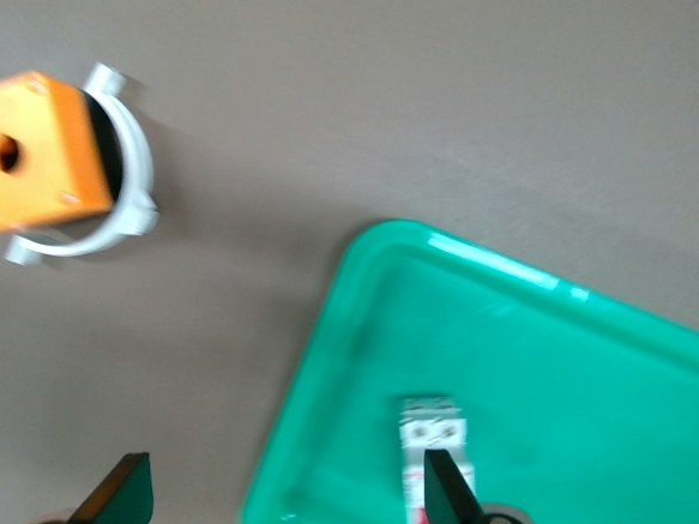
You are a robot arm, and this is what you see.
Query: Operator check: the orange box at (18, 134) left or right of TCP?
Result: left
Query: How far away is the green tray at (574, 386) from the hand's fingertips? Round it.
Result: roughly 0.23 metres
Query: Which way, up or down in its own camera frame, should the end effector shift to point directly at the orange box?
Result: up
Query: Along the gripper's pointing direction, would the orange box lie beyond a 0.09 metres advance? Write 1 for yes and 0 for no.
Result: 1
